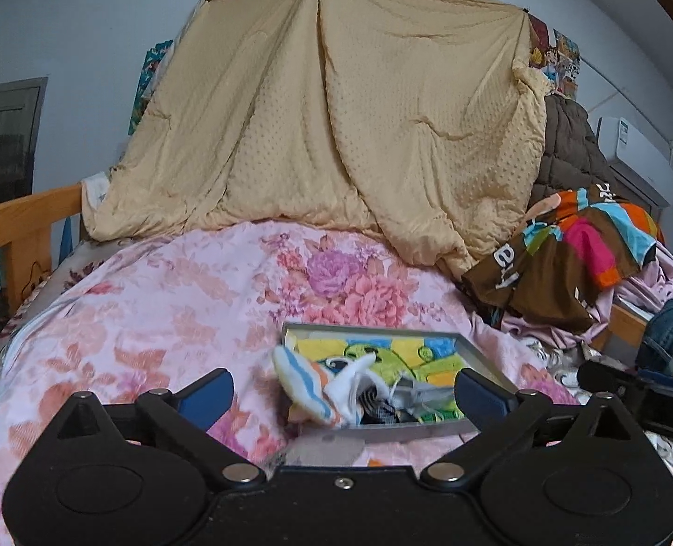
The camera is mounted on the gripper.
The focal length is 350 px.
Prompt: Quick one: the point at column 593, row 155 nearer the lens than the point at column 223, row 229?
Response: No

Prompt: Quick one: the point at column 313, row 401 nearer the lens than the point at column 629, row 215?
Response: Yes

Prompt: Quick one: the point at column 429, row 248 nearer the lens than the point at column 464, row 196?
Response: Yes

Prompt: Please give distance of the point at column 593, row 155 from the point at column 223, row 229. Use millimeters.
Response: 1137 mm

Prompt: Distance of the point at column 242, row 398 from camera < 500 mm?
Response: Yes

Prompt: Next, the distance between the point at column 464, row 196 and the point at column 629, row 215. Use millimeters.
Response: 477 mm

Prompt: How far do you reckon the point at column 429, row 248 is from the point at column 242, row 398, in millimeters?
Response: 548 mm

